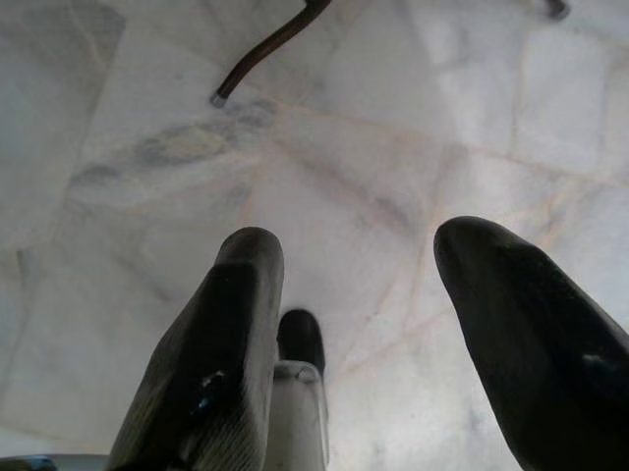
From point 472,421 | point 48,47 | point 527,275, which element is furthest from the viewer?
point 48,47

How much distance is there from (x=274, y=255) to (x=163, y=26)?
799 millimetres

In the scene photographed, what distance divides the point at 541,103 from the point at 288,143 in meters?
0.44

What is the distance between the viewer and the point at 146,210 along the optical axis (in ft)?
2.21

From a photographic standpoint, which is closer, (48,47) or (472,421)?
(472,421)

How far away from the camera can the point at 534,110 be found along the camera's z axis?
0.68 meters

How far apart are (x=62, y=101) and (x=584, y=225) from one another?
95.6cm

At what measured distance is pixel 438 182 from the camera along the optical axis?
662 millimetres

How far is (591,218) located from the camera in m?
0.65

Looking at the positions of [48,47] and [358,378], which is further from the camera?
[48,47]

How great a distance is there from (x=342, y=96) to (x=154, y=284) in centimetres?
45.1

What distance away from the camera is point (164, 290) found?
655 millimetres

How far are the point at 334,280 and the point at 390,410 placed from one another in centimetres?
22.2

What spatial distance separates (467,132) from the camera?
0.67 m

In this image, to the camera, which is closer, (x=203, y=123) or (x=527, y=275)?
(x=527, y=275)

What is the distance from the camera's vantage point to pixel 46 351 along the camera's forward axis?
0.65m

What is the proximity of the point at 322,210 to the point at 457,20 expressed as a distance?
0.42 metres

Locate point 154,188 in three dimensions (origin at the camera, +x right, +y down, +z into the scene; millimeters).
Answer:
(-275, -75, 678)

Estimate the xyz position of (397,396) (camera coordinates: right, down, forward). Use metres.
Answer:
(0.130, 0.259, 0.622)

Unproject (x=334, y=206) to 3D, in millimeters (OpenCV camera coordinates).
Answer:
(33, -44, 663)

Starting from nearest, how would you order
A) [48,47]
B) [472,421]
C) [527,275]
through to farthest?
[527,275] → [472,421] → [48,47]

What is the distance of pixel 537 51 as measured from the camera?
691mm

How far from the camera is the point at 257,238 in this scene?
3.52 inches
